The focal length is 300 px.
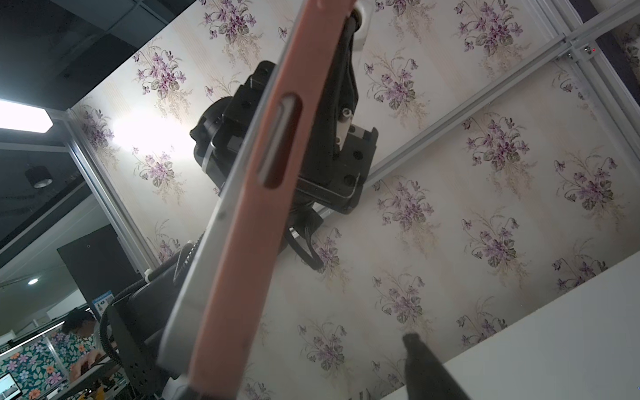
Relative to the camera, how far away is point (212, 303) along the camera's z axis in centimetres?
6.1

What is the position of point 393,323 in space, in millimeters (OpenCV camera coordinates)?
(169, 265, 711)

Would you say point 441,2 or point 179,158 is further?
point 179,158

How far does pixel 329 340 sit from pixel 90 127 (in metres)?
0.77

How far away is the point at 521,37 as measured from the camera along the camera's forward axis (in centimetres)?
62.0

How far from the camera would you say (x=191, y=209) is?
28.86 inches

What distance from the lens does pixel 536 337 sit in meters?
0.56

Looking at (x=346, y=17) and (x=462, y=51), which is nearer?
(x=346, y=17)

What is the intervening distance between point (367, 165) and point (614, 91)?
0.67 metres

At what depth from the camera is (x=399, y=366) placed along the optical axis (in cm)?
71.4

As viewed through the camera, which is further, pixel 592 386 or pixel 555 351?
pixel 555 351

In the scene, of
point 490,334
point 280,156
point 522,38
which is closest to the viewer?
point 280,156

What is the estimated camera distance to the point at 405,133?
671 millimetres

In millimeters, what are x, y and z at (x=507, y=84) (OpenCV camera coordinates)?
(375, -217, 599)

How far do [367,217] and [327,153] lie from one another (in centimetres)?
54.4

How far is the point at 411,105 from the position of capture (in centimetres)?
66.3

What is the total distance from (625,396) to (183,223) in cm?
82.0

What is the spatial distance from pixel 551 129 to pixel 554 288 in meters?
0.32

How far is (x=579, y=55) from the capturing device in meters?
0.58

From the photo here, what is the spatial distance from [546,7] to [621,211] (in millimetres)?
419

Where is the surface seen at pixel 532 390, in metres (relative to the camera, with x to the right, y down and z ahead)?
(0.325, 0.271, 0.478)

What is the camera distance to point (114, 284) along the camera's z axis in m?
0.81

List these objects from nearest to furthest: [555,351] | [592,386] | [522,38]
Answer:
1. [592,386]
2. [555,351]
3. [522,38]
